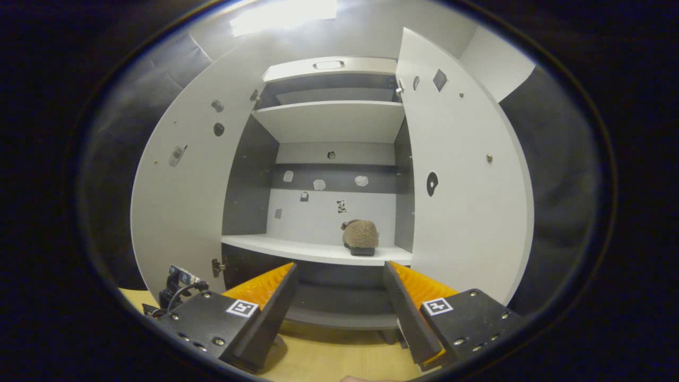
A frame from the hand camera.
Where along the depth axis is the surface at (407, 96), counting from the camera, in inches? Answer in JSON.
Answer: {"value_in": 13.5}
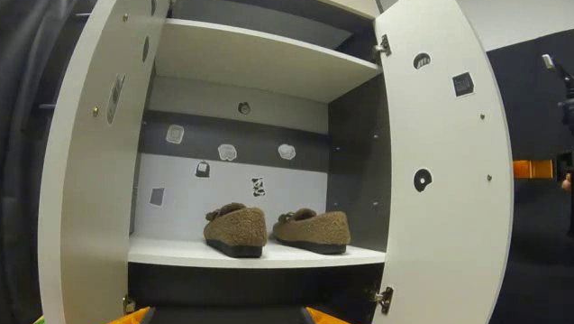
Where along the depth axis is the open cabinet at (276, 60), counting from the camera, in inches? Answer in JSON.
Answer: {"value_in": 22.8}
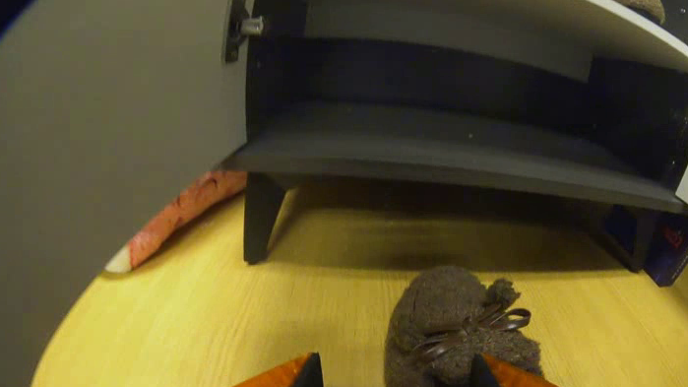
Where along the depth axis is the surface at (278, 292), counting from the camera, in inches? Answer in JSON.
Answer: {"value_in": 10.2}
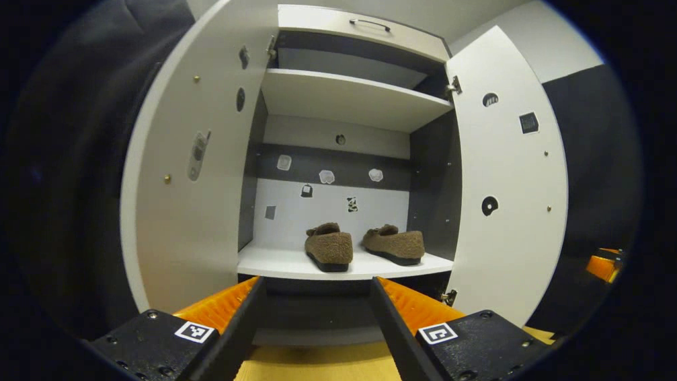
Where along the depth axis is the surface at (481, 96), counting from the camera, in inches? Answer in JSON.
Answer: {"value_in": 13.6}
